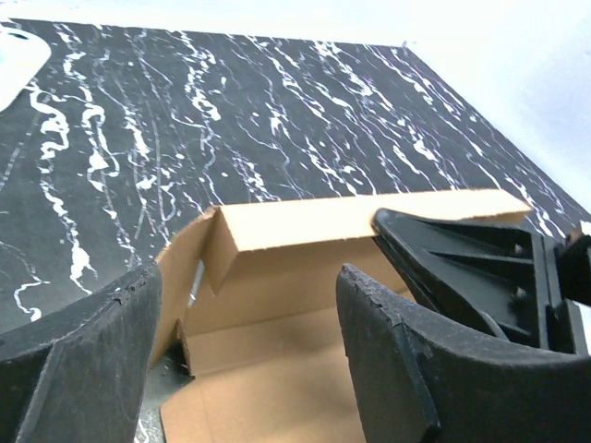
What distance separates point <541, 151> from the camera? The camera is 0.725 m from point <541, 151>.
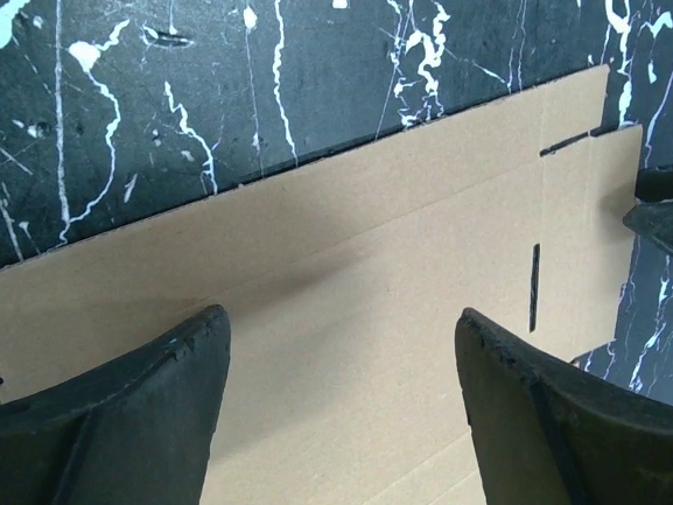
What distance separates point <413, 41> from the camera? The camera is 0.153 m from point <413, 41>.
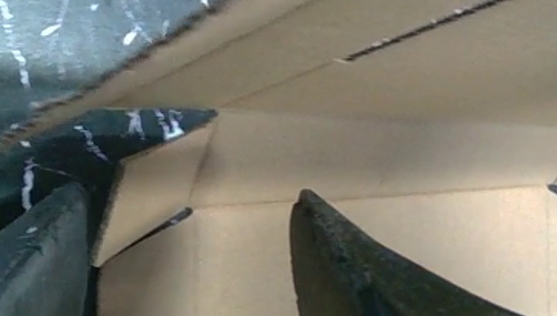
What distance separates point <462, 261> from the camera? The camera is 0.259 m from point <462, 261>.
